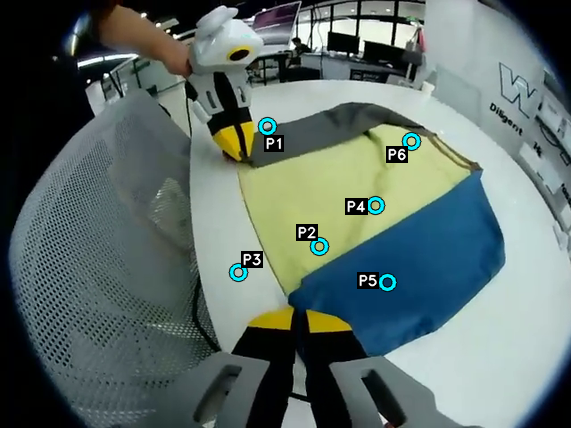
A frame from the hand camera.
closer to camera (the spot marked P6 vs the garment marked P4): garment marked P4
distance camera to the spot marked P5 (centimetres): 13
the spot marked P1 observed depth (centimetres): 30
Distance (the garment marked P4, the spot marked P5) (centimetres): 9
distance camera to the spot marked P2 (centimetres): 17
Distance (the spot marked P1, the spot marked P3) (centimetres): 26
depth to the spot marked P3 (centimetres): 15
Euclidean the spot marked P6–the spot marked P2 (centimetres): 28
